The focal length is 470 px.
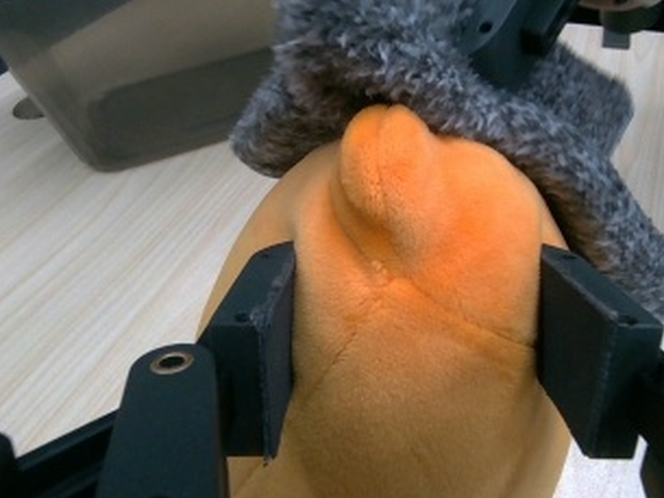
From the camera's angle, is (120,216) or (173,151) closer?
(120,216)

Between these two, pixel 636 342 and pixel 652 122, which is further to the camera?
pixel 652 122

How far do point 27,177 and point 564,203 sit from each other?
36.2 cm

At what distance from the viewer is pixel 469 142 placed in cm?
9.3

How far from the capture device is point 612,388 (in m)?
0.06

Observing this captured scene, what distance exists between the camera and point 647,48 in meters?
0.36

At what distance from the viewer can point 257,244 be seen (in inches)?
3.97

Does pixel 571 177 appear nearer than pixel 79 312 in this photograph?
Yes

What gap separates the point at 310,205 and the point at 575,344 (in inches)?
2.04

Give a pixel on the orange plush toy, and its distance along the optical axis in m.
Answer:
[421,344], 0.078 m

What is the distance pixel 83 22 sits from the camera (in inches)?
10.12

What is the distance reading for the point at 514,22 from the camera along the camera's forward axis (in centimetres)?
9.3

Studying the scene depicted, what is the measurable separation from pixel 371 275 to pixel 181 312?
0.19 m

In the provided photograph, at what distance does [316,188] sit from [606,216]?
6.6 cm

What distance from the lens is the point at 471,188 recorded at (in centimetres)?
8.1

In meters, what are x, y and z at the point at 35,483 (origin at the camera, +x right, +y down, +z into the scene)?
(-0.037, 0.029, 0.062)

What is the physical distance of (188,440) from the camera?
5.3 cm

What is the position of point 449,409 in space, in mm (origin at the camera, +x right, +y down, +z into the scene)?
(20, 27, 78)
